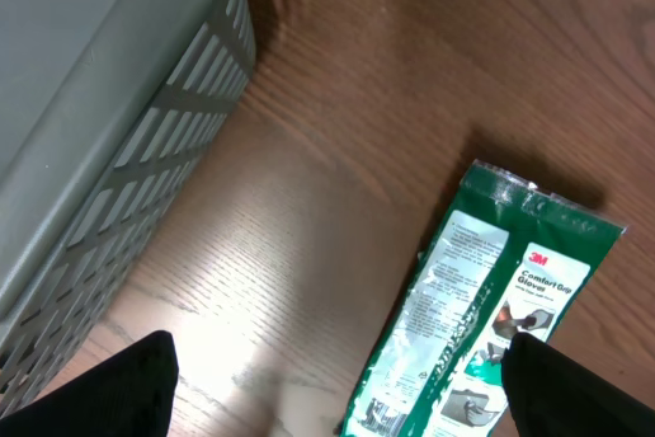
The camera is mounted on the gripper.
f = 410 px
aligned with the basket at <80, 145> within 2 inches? Nope.
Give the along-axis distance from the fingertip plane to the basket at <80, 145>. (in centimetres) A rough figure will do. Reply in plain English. Measured along the approach axis, the fingertips are short of the basket at <80, 145> by 6 centimetres.
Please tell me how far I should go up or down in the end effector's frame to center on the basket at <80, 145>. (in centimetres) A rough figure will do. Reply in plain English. For the arm to point straight at the basket at <80, 145>, its up/down shift in the gripper's own frame is 3 centimetres up.
